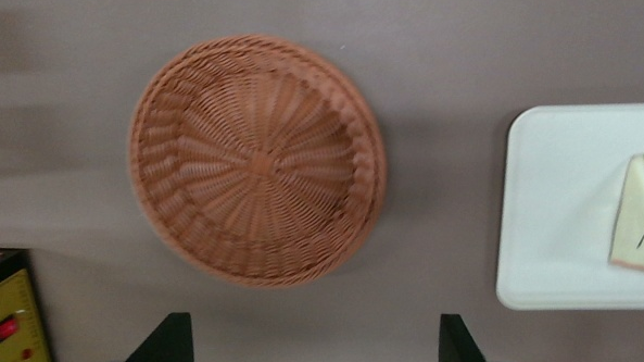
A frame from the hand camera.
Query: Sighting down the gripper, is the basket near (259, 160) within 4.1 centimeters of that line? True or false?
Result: False.
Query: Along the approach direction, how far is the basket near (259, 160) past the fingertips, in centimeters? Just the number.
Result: 35.7
